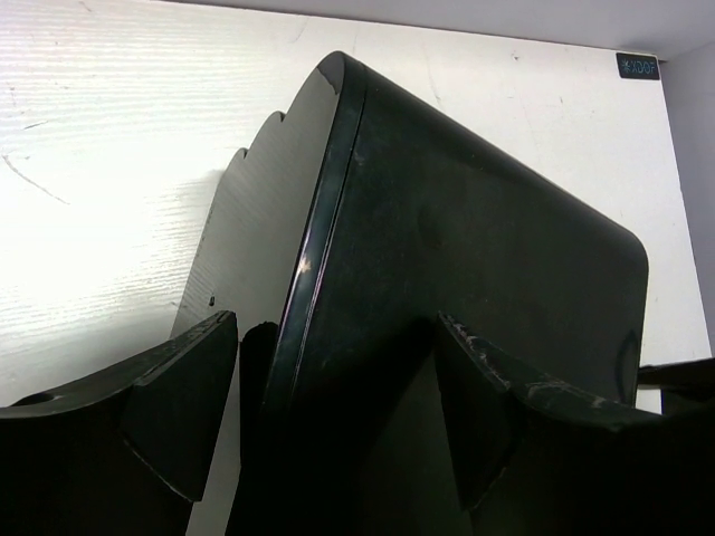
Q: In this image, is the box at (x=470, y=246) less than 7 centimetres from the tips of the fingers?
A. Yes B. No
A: A. Yes
